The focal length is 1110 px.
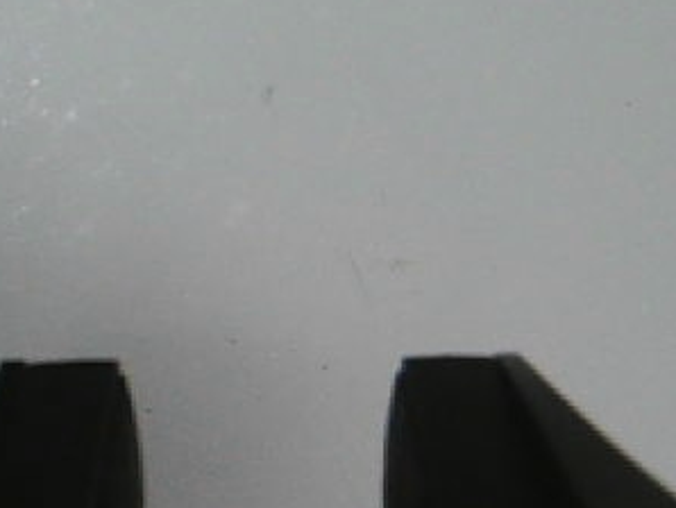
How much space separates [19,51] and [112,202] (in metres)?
0.054

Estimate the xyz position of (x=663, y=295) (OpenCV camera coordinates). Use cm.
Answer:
(9.0, 1.1, 32.4)

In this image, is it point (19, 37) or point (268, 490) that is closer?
point (268, 490)

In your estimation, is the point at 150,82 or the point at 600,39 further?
the point at 600,39

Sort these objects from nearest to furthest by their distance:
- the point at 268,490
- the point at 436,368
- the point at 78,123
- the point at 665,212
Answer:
1. the point at 436,368
2. the point at 268,490
3. the point at 78,123
4. the point at 665,212

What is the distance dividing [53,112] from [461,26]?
12.6cm

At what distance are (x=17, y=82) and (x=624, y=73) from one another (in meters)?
0.182

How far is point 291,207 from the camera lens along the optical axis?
0.313m

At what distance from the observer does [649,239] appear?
329 mm

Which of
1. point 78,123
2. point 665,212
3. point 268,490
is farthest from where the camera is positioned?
point 665,212

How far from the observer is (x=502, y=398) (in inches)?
4.22

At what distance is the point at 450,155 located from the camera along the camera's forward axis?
326 millimetres

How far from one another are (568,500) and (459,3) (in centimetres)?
27.2

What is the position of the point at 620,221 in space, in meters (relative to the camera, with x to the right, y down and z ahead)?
(0.080, -0.010, 0.329)

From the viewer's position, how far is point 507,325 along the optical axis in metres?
0.313

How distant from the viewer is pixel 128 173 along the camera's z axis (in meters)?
0.307

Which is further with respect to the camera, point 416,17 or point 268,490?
point 416,17

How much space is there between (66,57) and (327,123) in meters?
0.078

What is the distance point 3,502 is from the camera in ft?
0.292

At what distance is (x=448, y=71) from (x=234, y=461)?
131 mm

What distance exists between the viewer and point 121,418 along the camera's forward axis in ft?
0.346

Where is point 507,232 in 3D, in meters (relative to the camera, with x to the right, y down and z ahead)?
(0.047, -0.006, 0.322)

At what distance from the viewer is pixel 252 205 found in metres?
0.311
